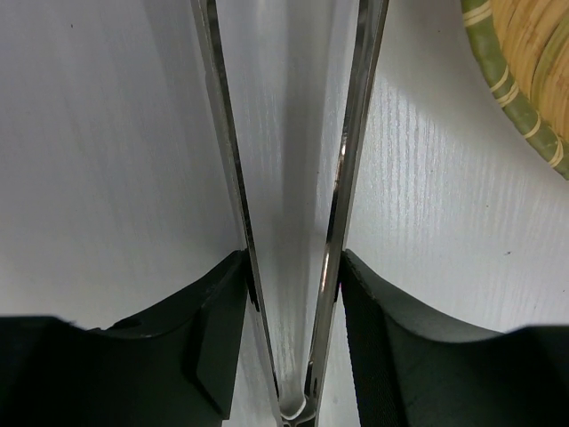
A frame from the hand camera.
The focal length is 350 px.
**What distance is the woven tray at (518, 37) from the robot's fingertips in centimeters? Roughly is fine. Return JSON.**
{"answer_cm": 11}

